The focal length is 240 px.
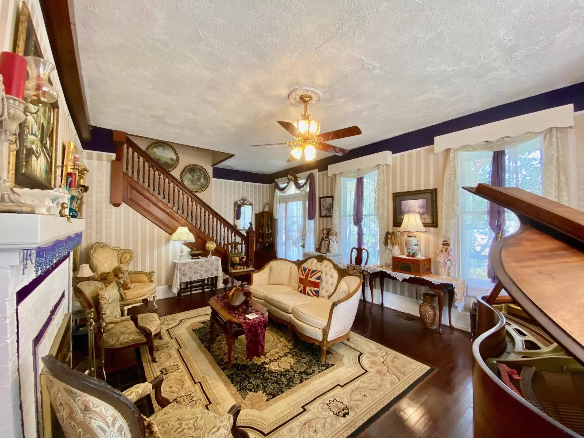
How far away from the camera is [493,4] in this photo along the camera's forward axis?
1668mm

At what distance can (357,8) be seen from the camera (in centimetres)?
170

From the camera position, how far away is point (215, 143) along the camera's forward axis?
15.5ft

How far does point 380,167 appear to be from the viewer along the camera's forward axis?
4.42 m

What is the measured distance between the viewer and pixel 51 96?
1.10 metres

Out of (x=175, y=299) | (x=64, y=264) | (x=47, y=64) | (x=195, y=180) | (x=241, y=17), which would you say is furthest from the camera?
(x=195, y=180)

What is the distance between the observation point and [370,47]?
208 centimetres

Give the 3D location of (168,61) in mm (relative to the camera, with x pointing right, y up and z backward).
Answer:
(-1186, 1516, -2287)

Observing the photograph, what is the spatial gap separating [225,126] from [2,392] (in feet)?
12.1

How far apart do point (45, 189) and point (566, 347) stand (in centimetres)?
267

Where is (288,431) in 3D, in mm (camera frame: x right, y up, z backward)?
(-29, -1548, -1731)

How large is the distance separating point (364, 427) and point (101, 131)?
5448 mm

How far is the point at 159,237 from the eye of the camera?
4707 mm

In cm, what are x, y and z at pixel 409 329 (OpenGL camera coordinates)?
(169, -158, -342)

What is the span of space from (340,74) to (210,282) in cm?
461

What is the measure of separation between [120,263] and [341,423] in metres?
4.06

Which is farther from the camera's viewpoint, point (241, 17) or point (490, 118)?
point (490, 118)

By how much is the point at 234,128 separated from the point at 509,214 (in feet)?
13.4

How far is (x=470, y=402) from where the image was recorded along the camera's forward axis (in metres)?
2.01

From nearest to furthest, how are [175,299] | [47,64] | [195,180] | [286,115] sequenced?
[47,64]
[286,115]
[175,299]
[195,180]

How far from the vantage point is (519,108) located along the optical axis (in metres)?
2.98

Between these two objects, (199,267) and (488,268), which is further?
(199,267)

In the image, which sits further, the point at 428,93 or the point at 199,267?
the point at 199,267
